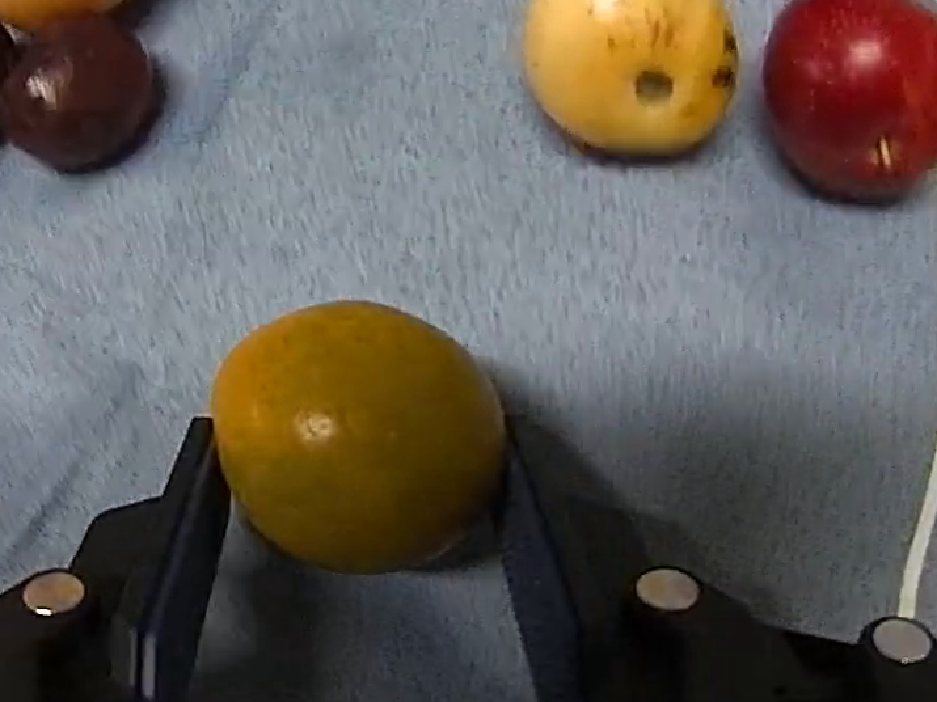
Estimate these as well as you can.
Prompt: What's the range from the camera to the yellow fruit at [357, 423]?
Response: The z-distance from the camera to the yellow fruit at [357, 423] is 0.095 m.

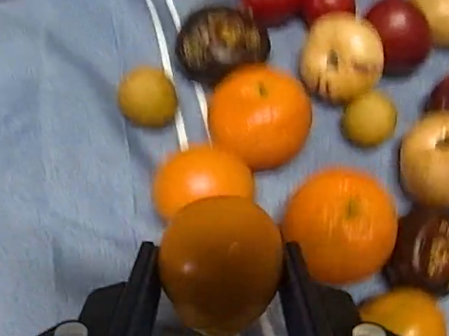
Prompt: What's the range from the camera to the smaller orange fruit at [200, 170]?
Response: The z-distance from the camera to the smaller orange fruit at [200, 170] is 0.155 m.

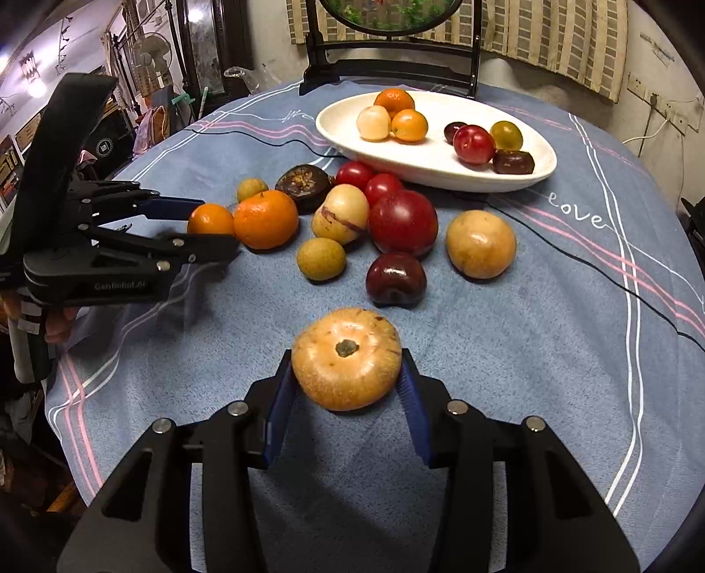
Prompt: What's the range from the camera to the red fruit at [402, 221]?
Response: The z-distance from the camera to the red fruit at [402, 221] is 0.143 m.

